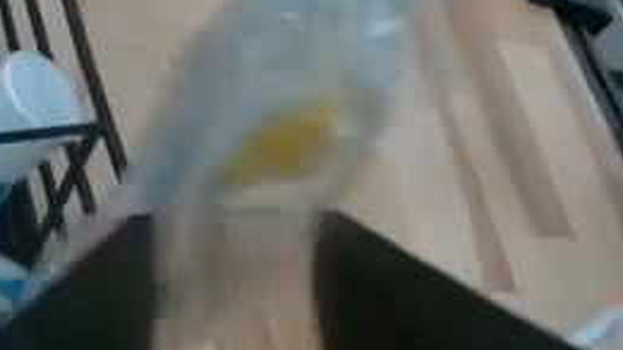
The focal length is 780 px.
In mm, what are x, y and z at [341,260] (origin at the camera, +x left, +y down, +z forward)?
(-3, 10, 93)

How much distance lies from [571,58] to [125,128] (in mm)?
266

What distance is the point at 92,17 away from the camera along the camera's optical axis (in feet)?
0.969

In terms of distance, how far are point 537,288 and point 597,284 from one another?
34mm

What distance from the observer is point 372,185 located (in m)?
0.323

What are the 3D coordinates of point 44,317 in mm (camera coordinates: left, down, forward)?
(25, 13, 71)

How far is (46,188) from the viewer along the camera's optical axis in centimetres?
24.1

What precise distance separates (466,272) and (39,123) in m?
0.209

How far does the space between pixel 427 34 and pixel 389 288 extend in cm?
32.2

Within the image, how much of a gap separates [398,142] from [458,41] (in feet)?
0.285

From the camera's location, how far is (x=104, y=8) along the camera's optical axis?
11.82 inches

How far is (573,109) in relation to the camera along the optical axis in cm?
41.6

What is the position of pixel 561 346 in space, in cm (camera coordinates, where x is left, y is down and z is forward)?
(-2.1, 1.5, 7.4)

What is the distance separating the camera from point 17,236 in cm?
22.6

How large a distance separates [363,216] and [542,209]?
0.096 metres

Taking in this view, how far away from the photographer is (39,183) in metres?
0.242

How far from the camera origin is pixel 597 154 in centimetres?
40.6

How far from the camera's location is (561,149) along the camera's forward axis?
0.394 meters
